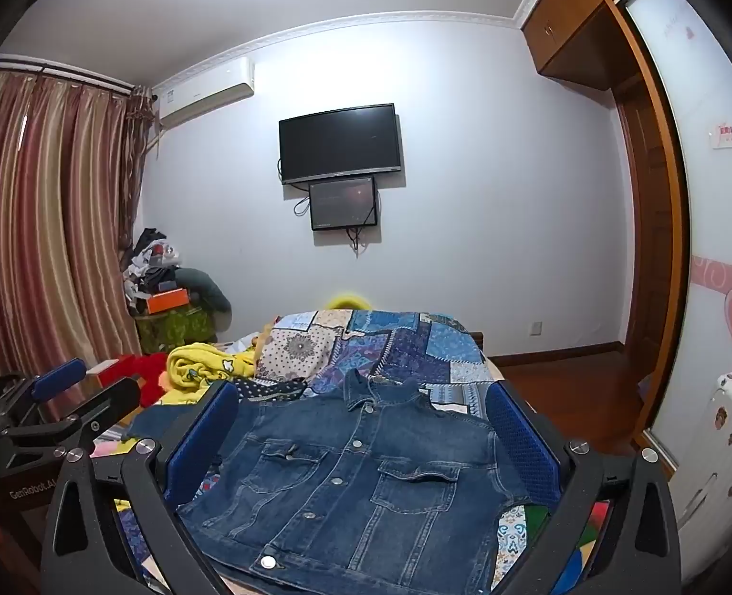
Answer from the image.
Question: The spot at column 427, row 409: less than 0.2m from camera? Return a boolean.
Answer: false

Question: Give the depth of the spot at column 348, row 212 relative to the camera. (in m)
Answer: 1.63

Question: Is the spot at column 422, row 525 further back in the scene than the spot at column 138, row 311? Return a boolean.
Answer: false

Question: Quick one: depth of the spot at column 398, row 264, in m?
Answer: 1.74

Question: does the spot at column 201, row 259 sit further than 0.9m away from the lens
Return a boolean.
Answer: true

